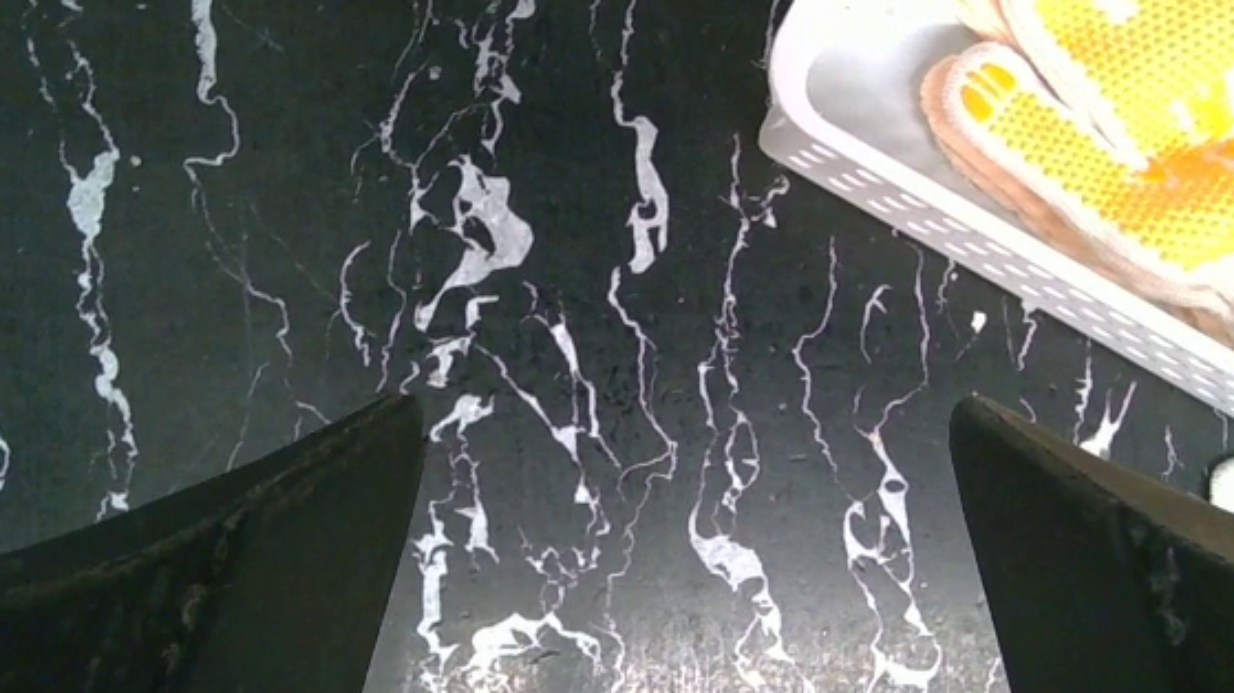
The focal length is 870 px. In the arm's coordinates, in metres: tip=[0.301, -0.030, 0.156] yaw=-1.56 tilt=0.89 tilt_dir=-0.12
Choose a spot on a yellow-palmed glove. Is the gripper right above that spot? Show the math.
Yellow-palmed glove: at (1188, 113)
Where the gripper would land: (623, 367)
Gap right in the picture ~ 0.181 m
Gap up in the picture ~ 0.084 m
Picture right, in the arm's axes = (cos(yaw), sin(yaw)) = (cos(-1.56), sin(-1.56)) = (0.011, -1.000)
Picture up, in the arm's axes = (-sin(yaw), cos(yaw)) = (1.000, 0.011)
Move = gap right * picture right + gap up * picture up = 0.181 * (0.011, -1.000) + 0.084 * (1.000, 0.011) = (0.086, -0.180) m
New position = tip + move = (0.301, -0.030) + (0.086, -0.180) = (0.387, -0.210) m
Length of the move = sqrt(0.086**2 + (-0.180)**2) = 0.199 m
Lined up (within 0.02 m)? 0.199 >= 0.02, so no
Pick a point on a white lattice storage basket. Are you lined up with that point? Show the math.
White lattice storage basket: at (862, 36)
Where the gripper would land: (623, 367)
Gap right in the picture ~ 0.081 m
Gap up in the picture ~ 0.114 m
Picture right, in the arm's axes = (cos(yaw), sin(yaw)) = (cos(-1.56), sin(-1.56)) = (0.011, -1.000)
Picture up, in the arm's axes = (-sin(yaw), cos(yaw)) = (1.000, 0.011)
Move = gap right * picture right + gap up * picture up = 0.081 * (0.011, -1.000) + 0.114 * (1.000, 0.011) = (0.115, -0.080) m
New position = tip + move = (0.301, -0.030) + (0.115, -0.080) = (0.416, -0.110) m
Length of the move = sqrt(0.115**2 + (-0.080)**2) = 0.140 m
Lined up (within 0.02 m)? 0.140 >= 0.02, so no
